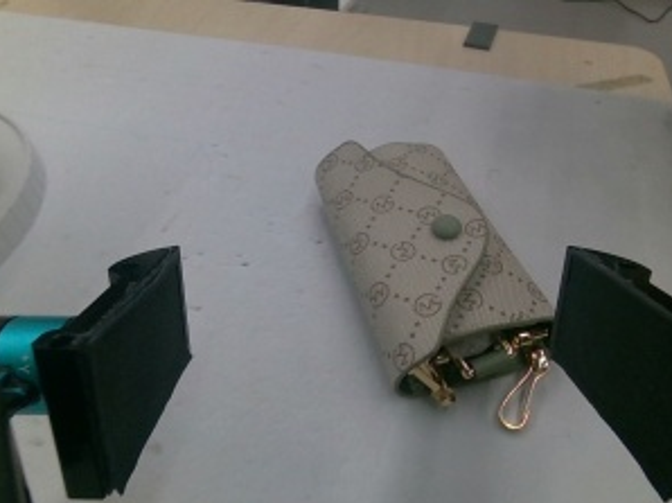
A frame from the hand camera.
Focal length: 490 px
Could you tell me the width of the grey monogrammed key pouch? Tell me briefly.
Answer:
Somewhere near 2.0in.
